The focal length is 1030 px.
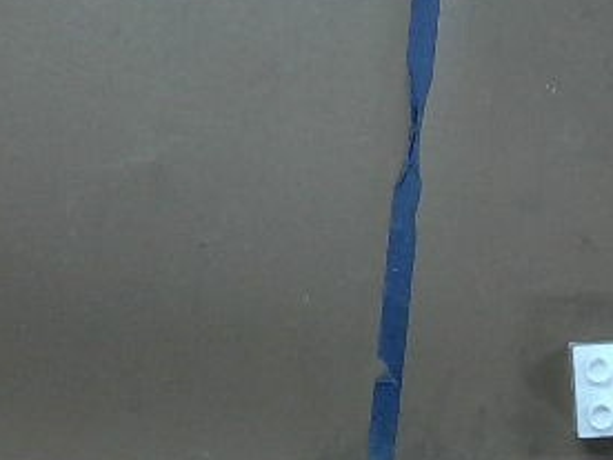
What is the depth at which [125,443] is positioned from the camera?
38.6 centimetres

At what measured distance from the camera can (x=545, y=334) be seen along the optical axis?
36.1cm

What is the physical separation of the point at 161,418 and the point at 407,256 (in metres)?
0.11

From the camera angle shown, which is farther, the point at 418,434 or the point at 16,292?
the point at 16,292

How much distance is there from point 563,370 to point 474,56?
11.6 centimetres

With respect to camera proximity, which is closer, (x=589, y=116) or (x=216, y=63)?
(x=589, y=116)

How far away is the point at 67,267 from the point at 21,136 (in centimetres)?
5.1

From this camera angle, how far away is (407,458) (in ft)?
1.21

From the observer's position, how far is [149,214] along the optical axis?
0.39 metres

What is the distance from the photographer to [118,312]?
389 mm

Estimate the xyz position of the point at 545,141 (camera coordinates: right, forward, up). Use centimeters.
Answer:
(8.5, 36.5, 3.2)

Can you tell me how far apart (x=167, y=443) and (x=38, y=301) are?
0.07m

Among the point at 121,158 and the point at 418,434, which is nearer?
the point at 418,434

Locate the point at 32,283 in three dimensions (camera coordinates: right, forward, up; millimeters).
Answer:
(-100, 395, -20)

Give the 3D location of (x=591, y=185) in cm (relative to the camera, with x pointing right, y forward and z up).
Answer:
(10.1, 36.1, 1.6)

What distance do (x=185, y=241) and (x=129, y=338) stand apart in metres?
0.04

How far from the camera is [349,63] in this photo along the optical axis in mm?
378

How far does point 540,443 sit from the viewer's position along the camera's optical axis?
0.36m

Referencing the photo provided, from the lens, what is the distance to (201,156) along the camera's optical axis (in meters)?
0.39

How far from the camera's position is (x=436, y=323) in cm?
36.8

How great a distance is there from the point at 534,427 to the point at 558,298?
0.05 meters
